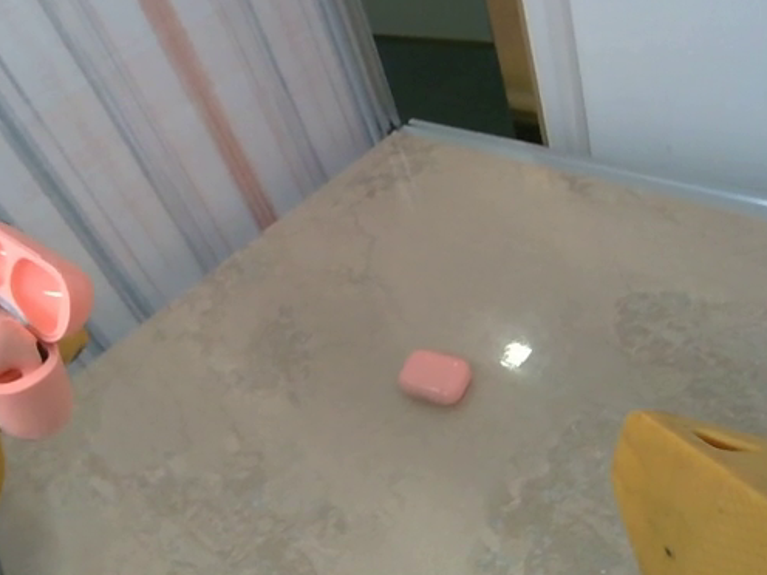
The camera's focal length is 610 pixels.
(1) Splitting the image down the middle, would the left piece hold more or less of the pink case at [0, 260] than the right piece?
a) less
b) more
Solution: b
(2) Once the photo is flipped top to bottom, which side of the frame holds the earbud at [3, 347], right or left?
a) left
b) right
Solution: a
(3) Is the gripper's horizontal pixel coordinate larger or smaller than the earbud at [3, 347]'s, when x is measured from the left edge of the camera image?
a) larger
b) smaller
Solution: a
